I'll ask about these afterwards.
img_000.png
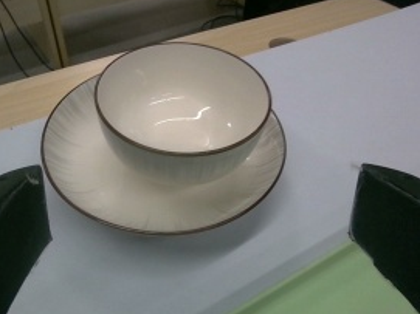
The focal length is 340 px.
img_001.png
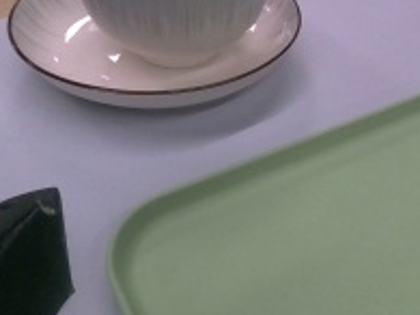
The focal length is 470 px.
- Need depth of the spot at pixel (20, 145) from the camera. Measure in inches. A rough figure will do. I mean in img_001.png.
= 10
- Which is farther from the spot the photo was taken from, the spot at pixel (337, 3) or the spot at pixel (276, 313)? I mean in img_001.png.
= spot at pixel (337, 3)
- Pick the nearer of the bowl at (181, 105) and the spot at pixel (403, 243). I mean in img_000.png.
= spot at pixel (403, 243)
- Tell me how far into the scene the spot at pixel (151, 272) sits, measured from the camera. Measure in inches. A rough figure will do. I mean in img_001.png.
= 8
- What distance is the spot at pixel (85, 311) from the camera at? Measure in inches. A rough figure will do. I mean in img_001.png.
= 7
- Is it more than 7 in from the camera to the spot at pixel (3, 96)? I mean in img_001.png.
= Yes
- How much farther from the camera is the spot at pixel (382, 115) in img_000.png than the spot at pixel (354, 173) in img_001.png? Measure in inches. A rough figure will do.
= 4
